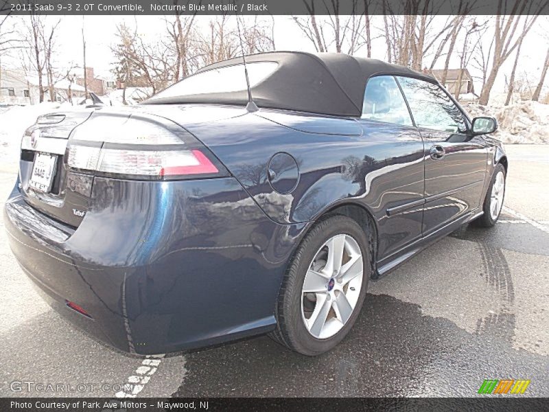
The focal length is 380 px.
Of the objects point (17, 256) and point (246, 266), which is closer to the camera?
point (246, 266)

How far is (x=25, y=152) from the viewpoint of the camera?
210 centimetres

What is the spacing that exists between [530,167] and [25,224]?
35.0 ft

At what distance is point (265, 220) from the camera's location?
62.7 inches

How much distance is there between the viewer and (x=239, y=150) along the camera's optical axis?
154 centimetres

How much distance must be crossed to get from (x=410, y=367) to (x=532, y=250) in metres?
2.50

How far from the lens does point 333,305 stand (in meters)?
2.06

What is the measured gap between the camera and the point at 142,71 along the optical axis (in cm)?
1183

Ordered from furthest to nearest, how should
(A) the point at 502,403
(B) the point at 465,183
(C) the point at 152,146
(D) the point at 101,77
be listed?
(D) the point at 101,77
(B) the point at 465,183
(A) the point at 502,403
(C) the point at 152,146

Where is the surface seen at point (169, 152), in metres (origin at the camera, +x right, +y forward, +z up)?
(-0.39, 1.41, 0.20)

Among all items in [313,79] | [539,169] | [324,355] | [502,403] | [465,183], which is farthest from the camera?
[539,169]

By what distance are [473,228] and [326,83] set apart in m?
2.97

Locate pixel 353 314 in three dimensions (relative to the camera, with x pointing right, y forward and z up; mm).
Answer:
(447, 2156, -615)

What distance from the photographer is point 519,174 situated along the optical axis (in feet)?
27.2

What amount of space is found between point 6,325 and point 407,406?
2298 millimetres

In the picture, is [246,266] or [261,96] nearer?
[246,266]

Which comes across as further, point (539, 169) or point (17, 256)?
point (539, 169)

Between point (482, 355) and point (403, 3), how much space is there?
14575 mm

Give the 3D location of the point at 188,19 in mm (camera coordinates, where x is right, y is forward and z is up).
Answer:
(-2751, 12109, 5952)

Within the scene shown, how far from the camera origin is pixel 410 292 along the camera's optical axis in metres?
2.76

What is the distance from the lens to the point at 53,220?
173 centimetres

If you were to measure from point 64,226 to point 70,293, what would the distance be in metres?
0.30

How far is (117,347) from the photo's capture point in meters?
1.49
